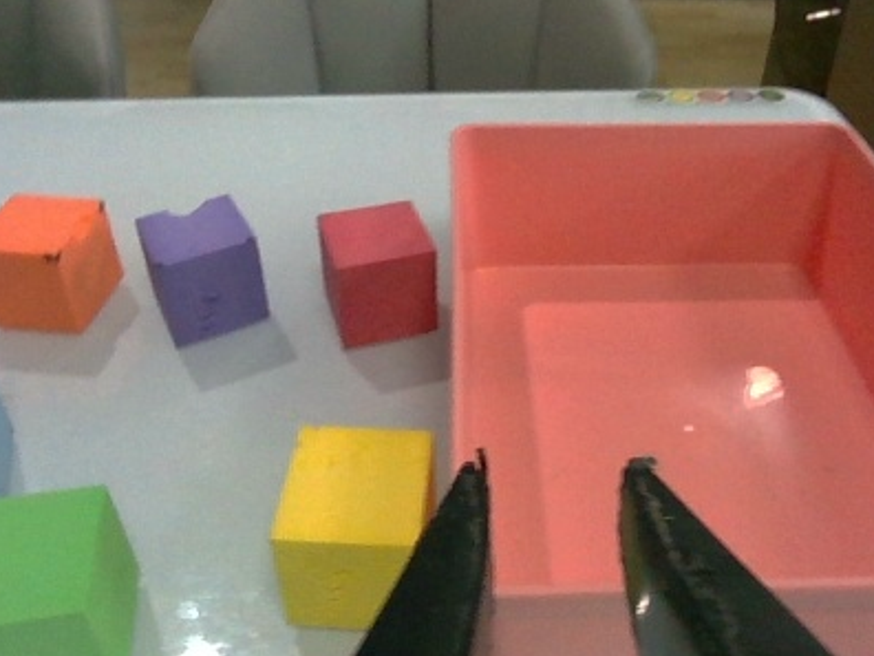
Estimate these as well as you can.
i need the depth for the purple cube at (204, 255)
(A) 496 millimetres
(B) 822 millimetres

(A)

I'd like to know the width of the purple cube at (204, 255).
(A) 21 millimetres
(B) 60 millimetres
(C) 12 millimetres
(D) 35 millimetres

(B)

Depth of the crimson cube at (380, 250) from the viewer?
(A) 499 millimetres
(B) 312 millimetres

(A)

